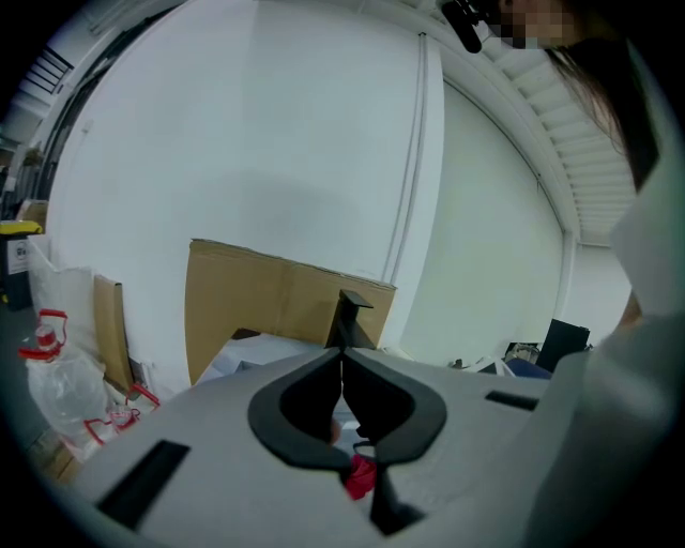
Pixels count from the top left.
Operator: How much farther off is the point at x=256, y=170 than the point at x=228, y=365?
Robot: about 14.4 centimetres
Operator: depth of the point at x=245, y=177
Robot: about 37.7 centimetres
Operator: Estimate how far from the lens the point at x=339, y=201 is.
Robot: about 44.5 centimetres
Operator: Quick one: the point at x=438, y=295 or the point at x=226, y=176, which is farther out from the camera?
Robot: the point at x=438, y=295
